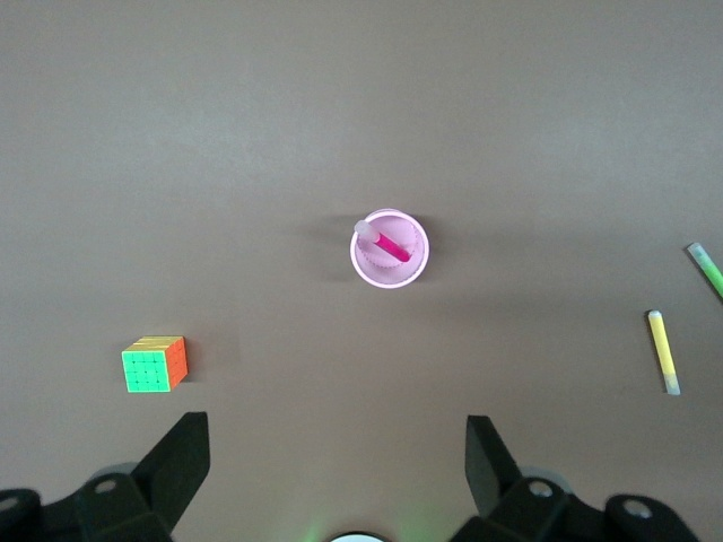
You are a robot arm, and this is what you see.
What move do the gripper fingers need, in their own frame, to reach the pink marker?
right 13 millimeters, up 82 millimeters and forward 335 millimeters
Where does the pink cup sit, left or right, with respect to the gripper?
right
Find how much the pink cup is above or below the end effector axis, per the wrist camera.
up 73 millimeters
